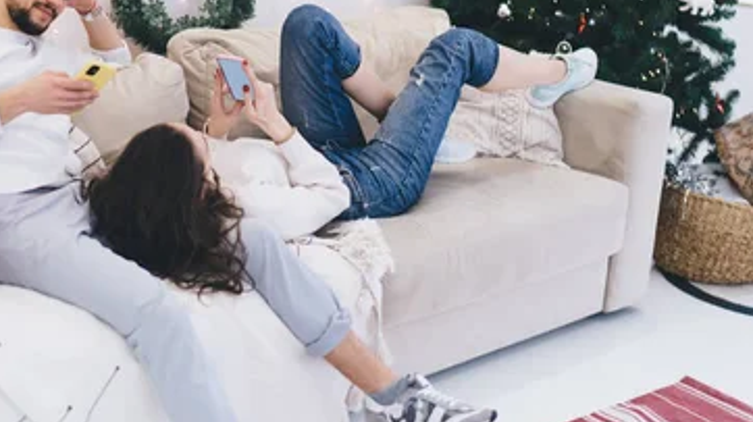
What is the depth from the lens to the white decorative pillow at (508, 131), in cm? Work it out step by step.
Edge pixels: (438, 153), (564, 155)
Physical span across the view ≈ 32.6 cm
Span in pixels = sqrt((564 - 438)^2 + (155 - 153)^2) = 126 px
Focal length ≈ 1090 px
Depth = focal length * physical span / span in pixels = 1090 * 32.6 / 126 = 282.0 cm
